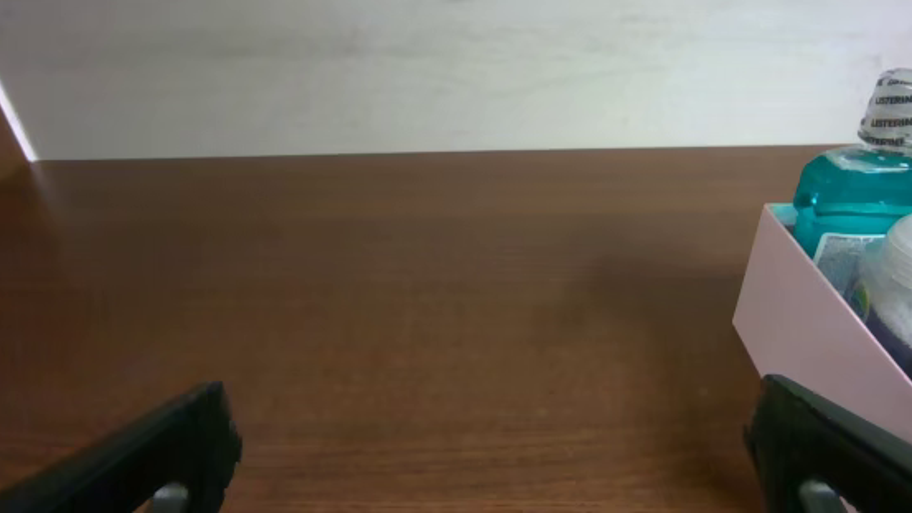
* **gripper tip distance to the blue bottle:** 10.2 inches.
